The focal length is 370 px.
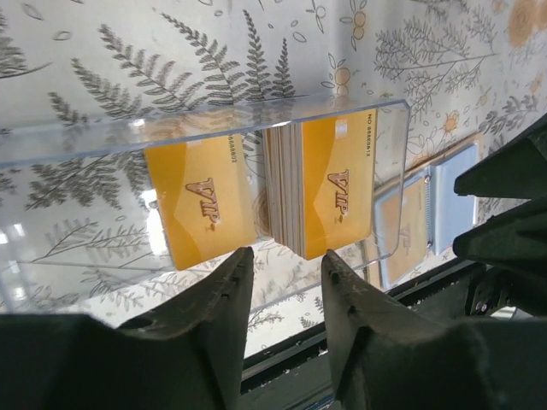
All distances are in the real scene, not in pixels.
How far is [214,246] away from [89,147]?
0.094 m

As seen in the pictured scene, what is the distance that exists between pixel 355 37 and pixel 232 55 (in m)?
0.089

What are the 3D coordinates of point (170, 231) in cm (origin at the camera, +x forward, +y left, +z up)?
(21.0, 5.8, -1.5)

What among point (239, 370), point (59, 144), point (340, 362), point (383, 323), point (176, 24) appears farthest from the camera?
point (176, 24)

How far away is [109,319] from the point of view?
213mm

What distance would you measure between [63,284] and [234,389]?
12.7 centimetres

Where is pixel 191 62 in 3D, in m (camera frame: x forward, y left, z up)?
(0.191, 0.042, 0.073)

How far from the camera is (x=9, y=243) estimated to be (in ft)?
0.576

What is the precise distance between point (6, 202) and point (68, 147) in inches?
1.69

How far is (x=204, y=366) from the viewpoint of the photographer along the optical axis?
74mm

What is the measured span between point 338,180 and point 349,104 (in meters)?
0.045

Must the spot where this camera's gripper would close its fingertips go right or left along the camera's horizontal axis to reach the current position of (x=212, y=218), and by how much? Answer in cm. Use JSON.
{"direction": "left", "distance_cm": 4.1}

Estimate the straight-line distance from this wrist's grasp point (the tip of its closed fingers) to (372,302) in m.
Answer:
0.064

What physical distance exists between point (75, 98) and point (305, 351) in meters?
0.254

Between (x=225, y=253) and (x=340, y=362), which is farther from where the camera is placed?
(x=225, y=253)

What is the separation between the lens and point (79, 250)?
0.630 feet

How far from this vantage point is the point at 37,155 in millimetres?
147

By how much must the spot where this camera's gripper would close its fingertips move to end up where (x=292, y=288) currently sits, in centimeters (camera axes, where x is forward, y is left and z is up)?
(13.0, -1.0, -4.3)

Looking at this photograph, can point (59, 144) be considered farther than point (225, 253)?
No

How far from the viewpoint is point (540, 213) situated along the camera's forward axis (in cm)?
16.7

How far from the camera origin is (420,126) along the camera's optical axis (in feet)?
0.969

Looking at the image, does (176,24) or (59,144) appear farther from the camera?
(176,24)

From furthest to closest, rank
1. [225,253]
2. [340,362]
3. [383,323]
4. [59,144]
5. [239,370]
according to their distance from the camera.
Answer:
[225,253] → [59,144] → [239,370] → [340,362] → [383,323]

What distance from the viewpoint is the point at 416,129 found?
0.967 feet

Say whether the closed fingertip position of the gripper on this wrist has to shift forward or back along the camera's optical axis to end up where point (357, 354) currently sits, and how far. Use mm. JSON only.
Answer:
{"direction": "back", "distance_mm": 74}

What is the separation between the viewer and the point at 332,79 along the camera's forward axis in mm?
237

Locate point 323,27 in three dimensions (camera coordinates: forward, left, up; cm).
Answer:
(22.3, -3.1, 10.8)
